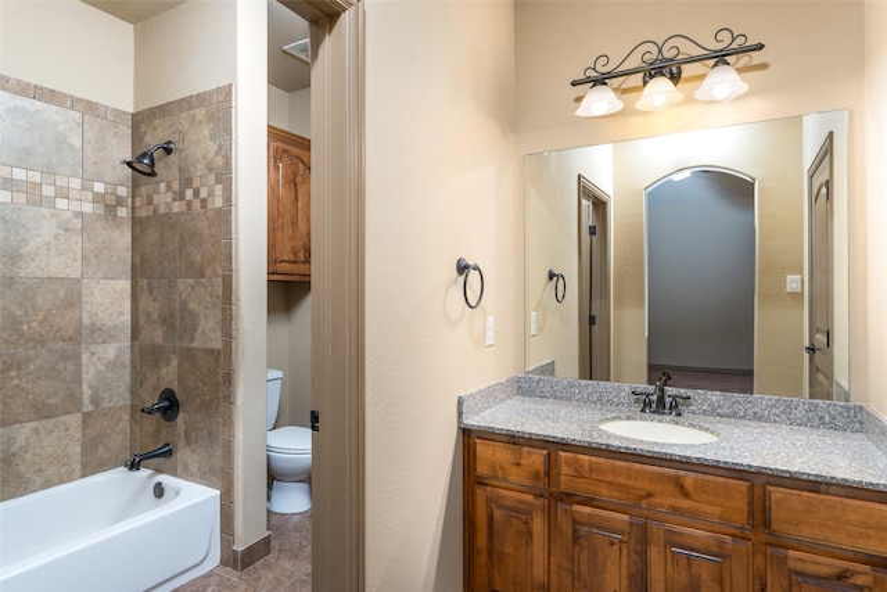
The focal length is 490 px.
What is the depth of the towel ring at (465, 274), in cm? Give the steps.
Edges: (463, 257), (477, 308)
Physical span ≈ 19.1 cm
Apparent span = √((477 − 463)² + (308 − 257)²) = 53 px
Distance from the camera = focal length × physical span ÷ apparent span = 490 × 19.1 ÷ 53 = 176.6 cm
